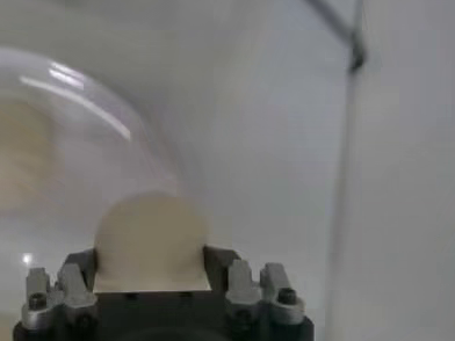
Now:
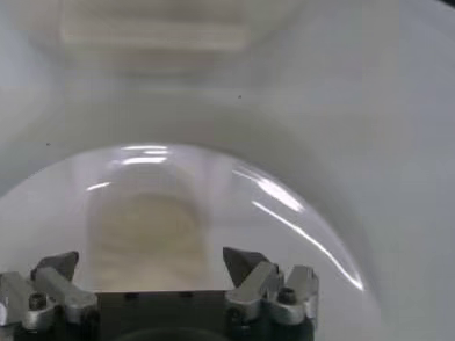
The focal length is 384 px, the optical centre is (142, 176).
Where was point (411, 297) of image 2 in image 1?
[226, 217]
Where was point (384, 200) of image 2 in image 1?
[221, 136]
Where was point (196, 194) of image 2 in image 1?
[57, 105]
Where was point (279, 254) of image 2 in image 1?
[123, 167]
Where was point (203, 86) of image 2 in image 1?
[81, 8]
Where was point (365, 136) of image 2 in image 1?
[215, 80]
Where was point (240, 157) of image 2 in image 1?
[105, 79]
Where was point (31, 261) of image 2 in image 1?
out of view
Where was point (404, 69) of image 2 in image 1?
[258, 29]
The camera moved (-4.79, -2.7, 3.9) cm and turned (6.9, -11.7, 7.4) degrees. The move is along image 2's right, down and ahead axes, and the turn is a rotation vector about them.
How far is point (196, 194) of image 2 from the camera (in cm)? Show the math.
In image 1: (57, 105)
Lens distortion: small
Without the rotation = (57, 105) rotated by (-6.9, 11.7, -7.4) degrees = (132, 159)
Disparity in x = 132 - 196 = -64 px
Pixels from centre = 132 - 142 = -10 px
Depth = (focal length * move right - pixels from centre * move ahead) / disparity = (384 * (-4.79) - (-10) * 3.9) / (-64) = (-1839.36 - (-39)) / (-64) = -1800.36 / (-64) = 28.1 cm
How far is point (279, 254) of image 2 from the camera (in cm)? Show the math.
In image 1: (123, 167)
Lens distortion: small
Without the rotation = (123, 167) rotated by (-6.9, 11.7, -7.4) degrees = (204, 211)
Disparity in x = 204 - 279 = -75 px
Pixels from centre = 204 - 142 = 62 px
Depth = (focal length * move right - pixels from centre * move ahead) / disparity = (384 * (-4.79) - 62 * 3.9) / (-75) = (-1839.36 - 241.8) / (-75) = -2081.16 / (-75) = 27.7 cm
